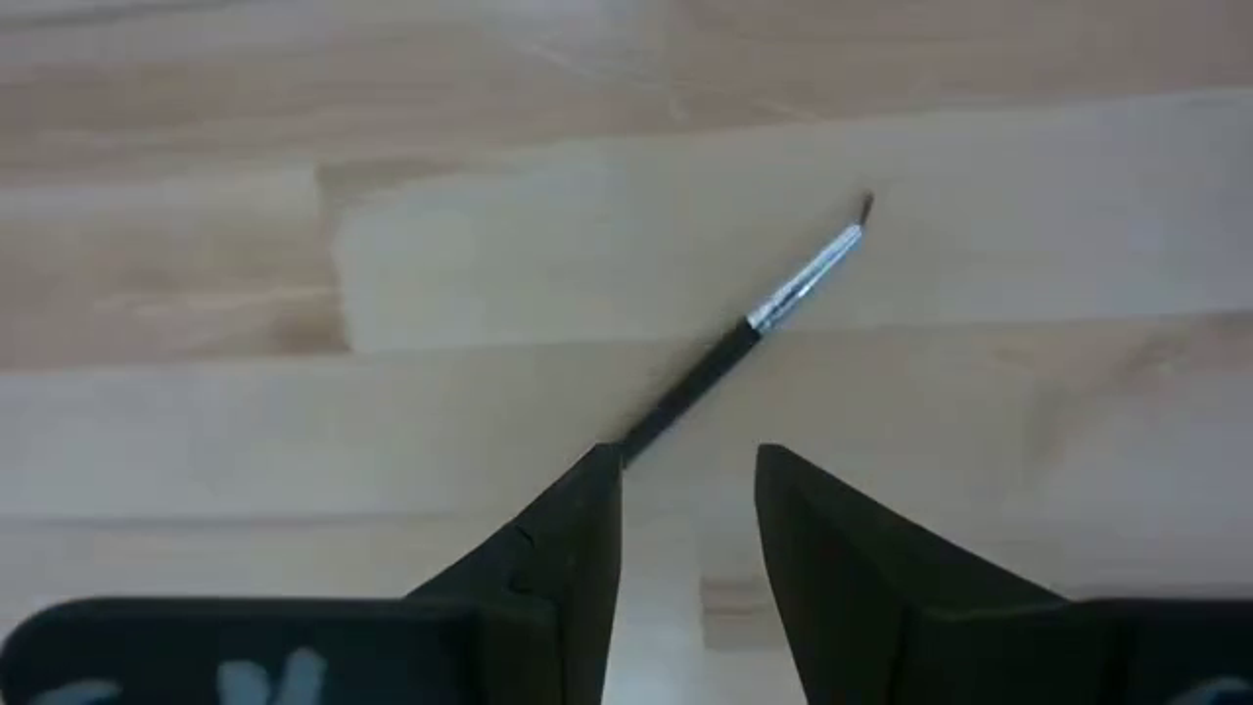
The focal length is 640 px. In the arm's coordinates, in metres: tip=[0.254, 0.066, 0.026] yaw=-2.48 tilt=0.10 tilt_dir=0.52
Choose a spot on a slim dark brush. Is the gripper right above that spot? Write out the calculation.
Slim dark brush: pixel (754, 333)
Going straight down, the gripper lands at: (690, 378)
Error right in the image ~ 0.014 m
Error up in the image ~ 0.011 m
Image right, in the arm's axes = (cos(yaw), sin(yaw)) = (cos(-2.48), sin(-2.48)) = (-0.789, -0.614)
Image up, in the arm's axes = (-sin(yaw), cos(yaw)) = (0.614, -0.789)
Move = error right * image right + error up * image up = 0.014 * (-0.789, -0.614) + 0.011 * (0.614, -0.789) = (-0.004, -0.017) m
Target = tip + move = (0.254, 0.066) + (-0.004, -0.017) = (0.250, 0.049) m
Length of the move = sqrt((-0.004)**2 + (-0.017)**2) = 0.017 m
Lined up (within 0.02 m)? 0.017 < 0.02, so yes
